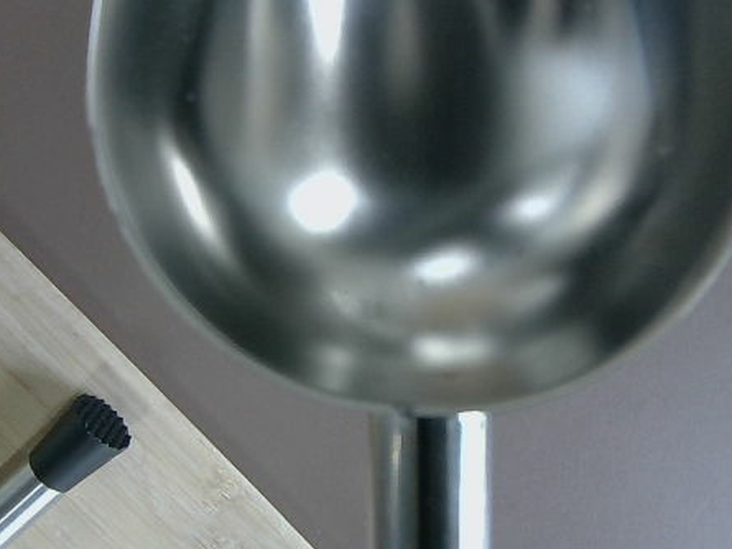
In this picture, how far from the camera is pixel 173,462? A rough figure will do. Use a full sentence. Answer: Pixel 173,462 sits 36 cm from the camera.
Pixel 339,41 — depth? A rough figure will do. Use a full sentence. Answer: Pixel 339,41 has a depth from the camera of 13 cm.
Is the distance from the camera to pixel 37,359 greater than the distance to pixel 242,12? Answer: yes
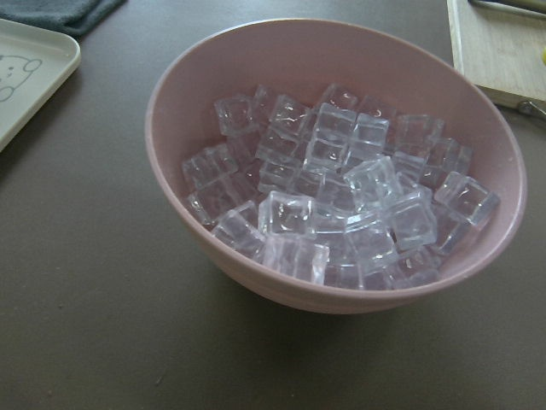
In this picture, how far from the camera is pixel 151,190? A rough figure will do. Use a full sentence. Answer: Pixel 151,190 sits 29 cm from the camera.
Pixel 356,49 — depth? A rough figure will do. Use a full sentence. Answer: Pixel 356,49 has a depth from the camera of 26 cm.
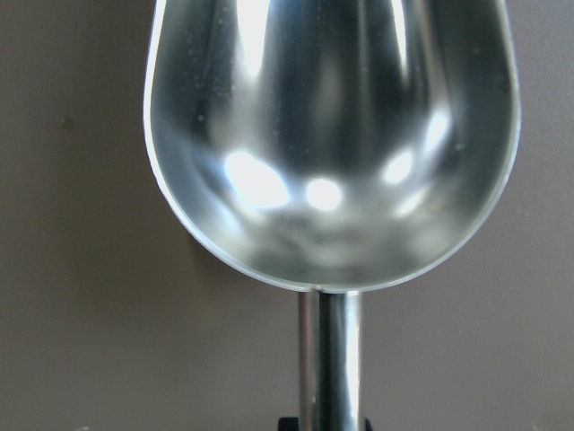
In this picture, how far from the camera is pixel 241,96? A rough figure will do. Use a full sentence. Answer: Pixel 241,96 sits 13 cm from the camera.
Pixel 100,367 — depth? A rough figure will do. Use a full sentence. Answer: Pixel 100,367 has a depth from the camera of 17 cm.
